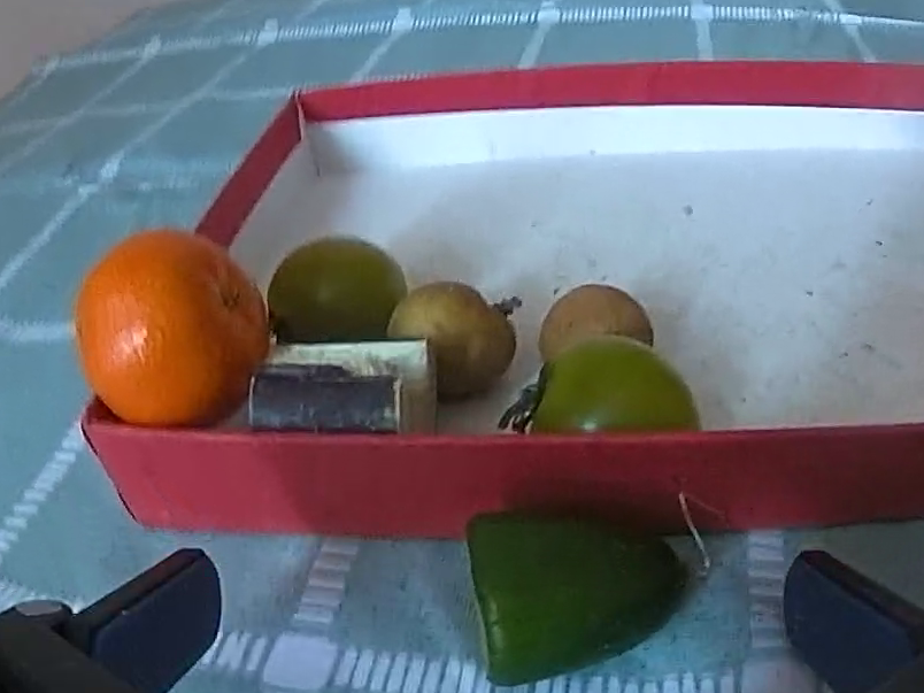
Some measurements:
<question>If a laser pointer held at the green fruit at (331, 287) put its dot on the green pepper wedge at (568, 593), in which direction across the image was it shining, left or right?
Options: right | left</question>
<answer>right</answer>
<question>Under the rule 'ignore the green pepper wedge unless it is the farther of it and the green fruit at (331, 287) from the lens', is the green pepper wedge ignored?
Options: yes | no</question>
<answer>yes</answer>
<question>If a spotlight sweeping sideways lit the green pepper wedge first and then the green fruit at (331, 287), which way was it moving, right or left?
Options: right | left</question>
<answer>left</answer>
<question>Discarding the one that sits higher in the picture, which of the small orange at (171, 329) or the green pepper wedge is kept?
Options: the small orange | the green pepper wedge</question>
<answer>the green pepper wedge</answer>
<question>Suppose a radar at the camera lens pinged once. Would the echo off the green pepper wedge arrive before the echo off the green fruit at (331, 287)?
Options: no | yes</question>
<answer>yes</answer>
